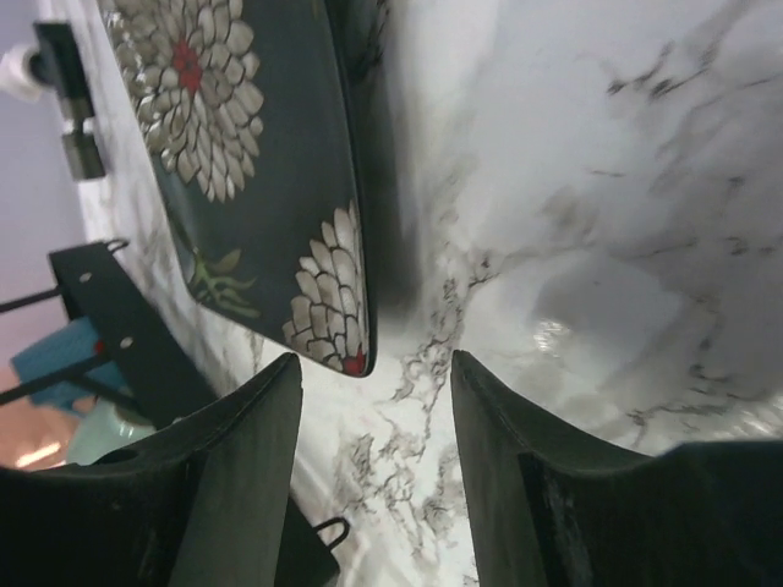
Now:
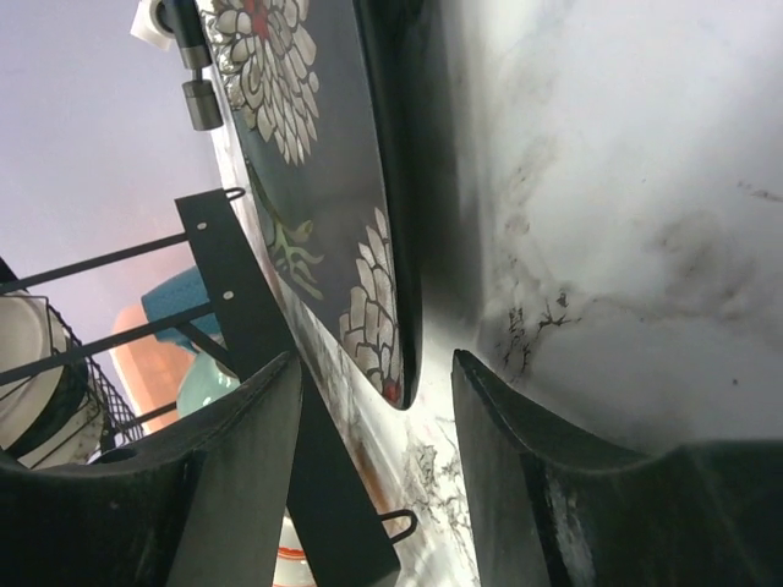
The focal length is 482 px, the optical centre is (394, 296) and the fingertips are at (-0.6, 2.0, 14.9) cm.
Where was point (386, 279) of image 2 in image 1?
[332, 281]
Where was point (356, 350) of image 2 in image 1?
[307, 346]
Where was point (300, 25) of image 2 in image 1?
[245, 81]
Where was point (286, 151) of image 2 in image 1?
[211, 189]
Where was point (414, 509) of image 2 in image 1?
[345, 514]
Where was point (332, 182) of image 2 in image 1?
[269, 210]
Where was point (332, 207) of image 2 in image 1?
[266, 232]
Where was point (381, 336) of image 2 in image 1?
[331, 329]
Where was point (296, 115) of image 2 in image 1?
[229, 156]
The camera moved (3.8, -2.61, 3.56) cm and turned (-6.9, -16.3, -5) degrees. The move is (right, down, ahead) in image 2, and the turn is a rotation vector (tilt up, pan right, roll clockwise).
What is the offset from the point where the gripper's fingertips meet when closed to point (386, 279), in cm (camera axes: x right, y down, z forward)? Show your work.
Same point in image 1: (332, 281)
Lens distortion: small
Corrected for the turn = (332, 281) rotated by (6.9, 16.3, 5) degrees = (474, 222)
Disparity in x = 474 - 386 = 88 px
Pixels from centre = 474 - 394 = 80 px
Depth = (focal length · move right - pixels from centre · move ahead) / disparity = (482 · 3.8 - 80 · 3.56) / 88 = (1831.6 - 284.8) / 88 = 1546.8 / 88 = 17.6 cm
Right of the camera = (x - centre x) · depth / focal length = (386 - 394) · 17.6 / 482 = -0.3 cm
Down from the camera = (y - centre y) · depth / focal length = (279 - 296) · 17.6 / 482 = -0.6 cm
From the fingertips = (right, down, depth) - fingertips = (-0.3, -0.6, 17.6) - (-0.6, 2.0, 14.9) = (0.3, -2.6, 2.7) cm
If I closed now, would that point be between the fingertips? no
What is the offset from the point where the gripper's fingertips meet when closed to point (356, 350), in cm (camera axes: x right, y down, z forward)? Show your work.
Same point in image 1: (307, 346)
Lens distortion: small
Corrected for the turn = (307, 346) rotated by (6.9, 16.3, 5) degrees = (444, 286)
Disparity in x = 444 - 356 = 88 px
Pixels from centre = 444 - 394 = 50 px
Depth = (focal length · move right - pixels from centre · move ahead) / disparity = (482 · 3.8 - 50 · 3.56) / 88 = (1831.6 - 178) / 88 = 1653.6 / 88 = 18.8 cm
Right of the camera = (x - centre x) · depth / focal length = (356 - 394) · 18.8 / 482 = -1.5 cm
Down from the camera = (y - centre y) · depth / focal length = (350 - 296) · 18.8 / 482 = 2.1 cm
From the fingertips = (right, down, depth) - fingertips = (-1.5, 2.1, 18.8) - (-0.6, 2.0, 14.9) = (-0.9, 0.1, 3.9) cm
If I closed now, would that point be between the fingertips? no
